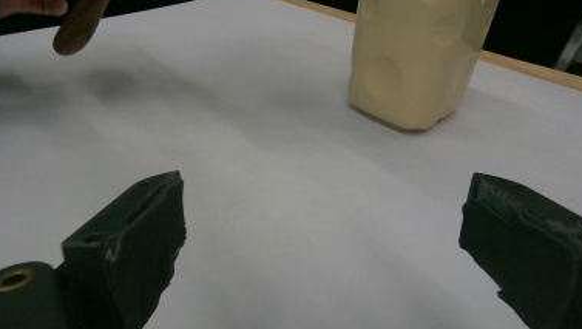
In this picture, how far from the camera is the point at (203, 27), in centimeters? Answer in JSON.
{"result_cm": 48}
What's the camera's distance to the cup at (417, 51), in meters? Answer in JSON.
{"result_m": 0.23}
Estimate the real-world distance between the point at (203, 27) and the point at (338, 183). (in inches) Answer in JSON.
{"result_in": 14}
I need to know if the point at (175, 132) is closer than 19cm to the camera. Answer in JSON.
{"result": false}
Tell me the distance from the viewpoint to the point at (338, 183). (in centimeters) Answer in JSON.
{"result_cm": 23}
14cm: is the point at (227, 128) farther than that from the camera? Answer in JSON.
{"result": true}
